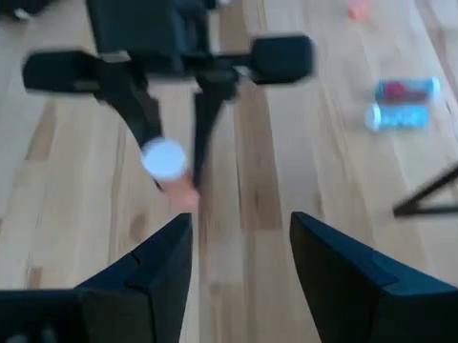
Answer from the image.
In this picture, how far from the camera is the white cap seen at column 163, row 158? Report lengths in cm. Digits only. 19
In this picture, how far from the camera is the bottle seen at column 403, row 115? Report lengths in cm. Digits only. 35
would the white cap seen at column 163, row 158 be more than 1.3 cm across Yes
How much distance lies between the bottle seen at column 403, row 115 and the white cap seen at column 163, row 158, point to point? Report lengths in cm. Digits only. 30
